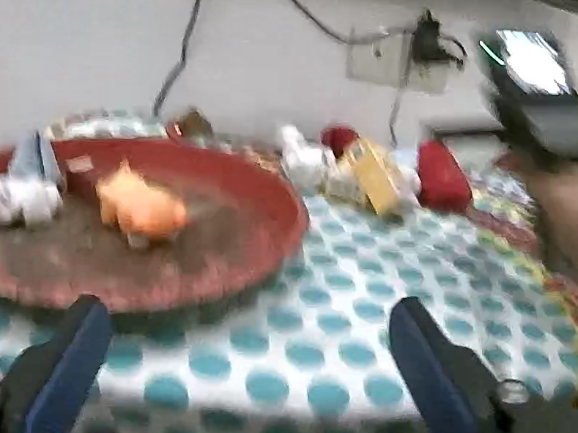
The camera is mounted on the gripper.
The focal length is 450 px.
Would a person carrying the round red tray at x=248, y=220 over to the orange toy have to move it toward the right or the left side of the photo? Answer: left
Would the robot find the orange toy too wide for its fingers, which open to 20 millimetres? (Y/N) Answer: Y
